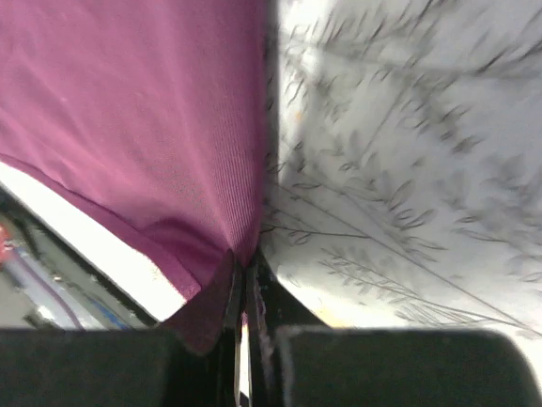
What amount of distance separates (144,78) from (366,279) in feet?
0.29

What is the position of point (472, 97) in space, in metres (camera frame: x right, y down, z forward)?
(0.035, -0.018, 0.072)

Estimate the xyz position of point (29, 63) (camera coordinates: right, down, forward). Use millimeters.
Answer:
(-103, -60, 166)

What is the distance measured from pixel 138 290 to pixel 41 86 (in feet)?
0.50

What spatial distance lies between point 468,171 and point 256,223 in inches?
2.43

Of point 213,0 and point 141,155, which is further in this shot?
point 141,155

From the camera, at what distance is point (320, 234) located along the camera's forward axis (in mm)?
119

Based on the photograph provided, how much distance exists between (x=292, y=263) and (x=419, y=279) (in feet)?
0.14

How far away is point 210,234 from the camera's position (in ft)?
0.50

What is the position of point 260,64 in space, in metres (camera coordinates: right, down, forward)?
(-0.003, -0.032, 0.094)

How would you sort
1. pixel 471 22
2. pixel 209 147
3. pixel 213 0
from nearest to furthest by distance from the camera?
pixel 471 22 < pixel 213 0 < pixel 209 147

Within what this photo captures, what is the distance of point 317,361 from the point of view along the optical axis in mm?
32

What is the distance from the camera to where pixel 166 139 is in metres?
0.13

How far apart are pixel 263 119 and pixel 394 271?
0.174ft

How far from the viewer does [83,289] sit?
15.49 inches

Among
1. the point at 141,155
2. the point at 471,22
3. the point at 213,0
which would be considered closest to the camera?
the point at 471,22

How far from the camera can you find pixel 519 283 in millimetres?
89

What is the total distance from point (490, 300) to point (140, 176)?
126 millimetres

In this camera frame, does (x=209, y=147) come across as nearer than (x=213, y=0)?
No

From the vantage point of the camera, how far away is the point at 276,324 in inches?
3.09

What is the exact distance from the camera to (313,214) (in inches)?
4.59

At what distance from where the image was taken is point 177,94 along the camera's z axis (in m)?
0.11

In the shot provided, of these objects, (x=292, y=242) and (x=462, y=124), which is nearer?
(x=462, y=124)
